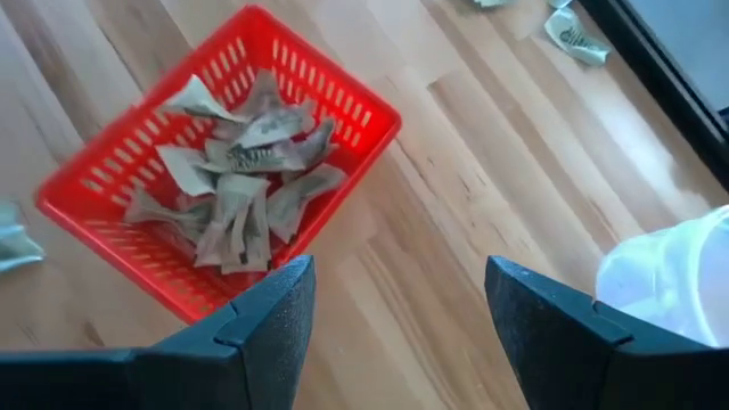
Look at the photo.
To be in line with the red basket seen at [84, 194], the fingertips should slide 157 mm to the left.
Measured along the approach axis, the fingertips are short of the red basket seen at [84, 194] by 81 mm.
